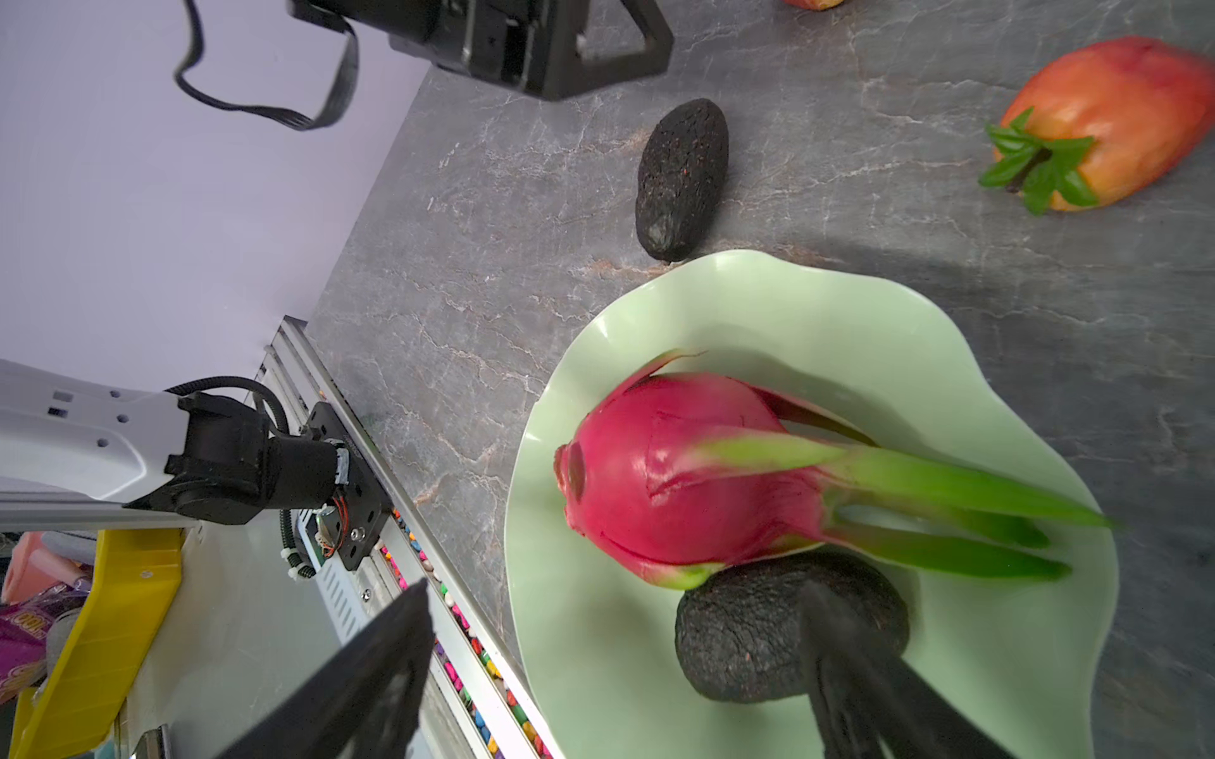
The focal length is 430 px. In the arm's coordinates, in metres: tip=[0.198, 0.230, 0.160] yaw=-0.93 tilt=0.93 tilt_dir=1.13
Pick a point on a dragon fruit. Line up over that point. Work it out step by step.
Dragon fruit: pixel (683, 487)
Spot straight below the gripper: (734, 568)
Offset right in the picture ≈ -0.008 m
Offset up in the picture ≈ 0.028 m
Picture right, in the arm's axes = (cos(yaw), sin(yaw)) = (cos(-0.93), sin(-0.93)) = (0.598, -0.802)
Picture up, in the arm's axes = (-sin(yaw), cos(yaw)) = (0.802, 0.598)
Move = offset right * picture right + offset up * picture up = -0.008 * (0.598, -0.802) + 0.028 * (0.802, 0.598) = (0.018, 0.023) m
Goal = tip + move = (0.198, 0.230) + (0.018, 0.023) = (0.216, 0.253) m
Length of the move = sqrt(0.018^2 + 0.023^2) = 0.029 m
Lined up before moving (within 0.02 m)? 0.029 >= 0.02, so no
